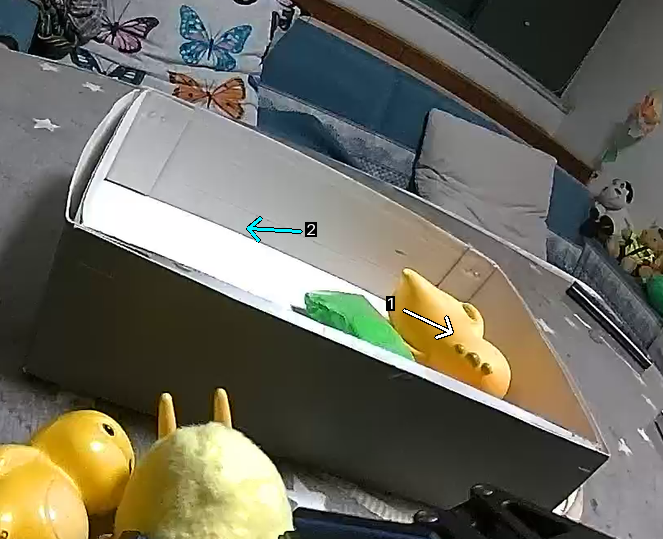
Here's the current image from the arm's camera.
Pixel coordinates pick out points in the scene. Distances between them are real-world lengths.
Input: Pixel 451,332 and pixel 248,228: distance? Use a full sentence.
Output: The vector from pixel 451,332 to pixel 248,228 has a length of 142 millimeters.
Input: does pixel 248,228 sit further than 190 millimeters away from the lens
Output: Yes.
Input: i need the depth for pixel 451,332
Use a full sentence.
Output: In camera coordinates, pixel 451,332 has a depth of 352 millimeters.
